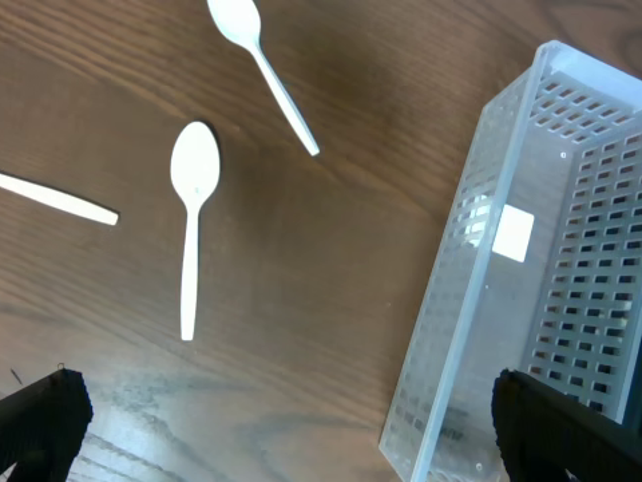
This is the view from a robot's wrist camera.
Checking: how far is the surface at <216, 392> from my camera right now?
Around 32.9 cm.
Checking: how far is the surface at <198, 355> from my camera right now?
Around 32.8 cm.
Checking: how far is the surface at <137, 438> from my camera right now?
Around 31.2 cm.
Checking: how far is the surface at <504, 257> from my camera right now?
Around 39.7 cm.
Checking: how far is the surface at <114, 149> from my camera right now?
Around 33.0 cm.
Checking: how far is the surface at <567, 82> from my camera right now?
Around 35.3 cm.
